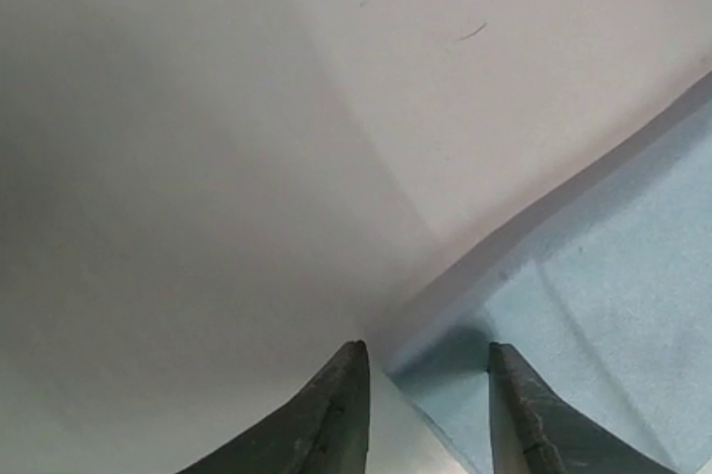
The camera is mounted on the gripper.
* **distance from fingertips to the light blue cloth at (673, 289) (mm):** 60
